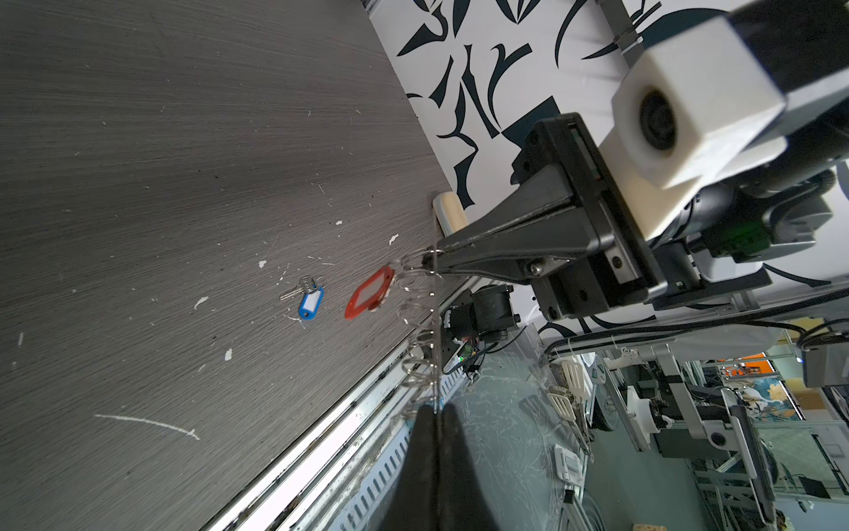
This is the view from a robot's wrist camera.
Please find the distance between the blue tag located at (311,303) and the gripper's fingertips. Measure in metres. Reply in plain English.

Distance from the claw tips to the blue tag located at (311,303) is estimated at 0.348 m.

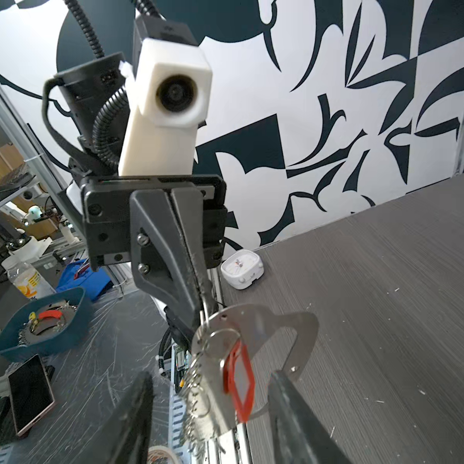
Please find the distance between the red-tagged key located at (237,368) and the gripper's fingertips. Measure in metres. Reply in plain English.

Distance from the claw tips to the red-tagged key located at (237,368) is estimated at 0.028 m.

